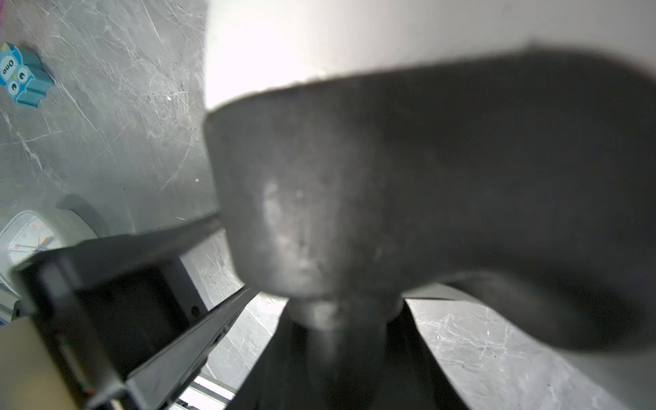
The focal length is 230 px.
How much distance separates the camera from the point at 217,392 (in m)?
0.292

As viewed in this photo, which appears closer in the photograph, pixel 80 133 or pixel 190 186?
pixel 190 186

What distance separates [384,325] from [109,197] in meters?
0.414

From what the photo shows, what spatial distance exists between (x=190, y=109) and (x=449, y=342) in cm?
39.9

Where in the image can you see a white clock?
(27, 237)

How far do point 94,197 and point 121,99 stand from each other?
131 mm

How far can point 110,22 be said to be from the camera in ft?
0.990

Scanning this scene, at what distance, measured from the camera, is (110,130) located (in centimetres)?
30.7

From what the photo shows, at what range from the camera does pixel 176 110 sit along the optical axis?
291 mm

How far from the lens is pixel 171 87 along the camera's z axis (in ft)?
0.955

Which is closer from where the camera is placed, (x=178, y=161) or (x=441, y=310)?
(x=441, y=310)

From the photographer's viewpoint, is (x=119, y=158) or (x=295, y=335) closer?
(x=295, y=335)

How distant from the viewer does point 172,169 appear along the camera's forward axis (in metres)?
0.295

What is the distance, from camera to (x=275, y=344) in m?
0.063

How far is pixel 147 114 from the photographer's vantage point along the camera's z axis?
29.7 cm

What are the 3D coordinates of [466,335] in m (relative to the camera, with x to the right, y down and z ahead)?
(0.134, 0.137, 0.247)

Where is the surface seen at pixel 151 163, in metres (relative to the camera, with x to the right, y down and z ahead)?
(-0.248, -0.043, 0.300)

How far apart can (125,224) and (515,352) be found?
493mm
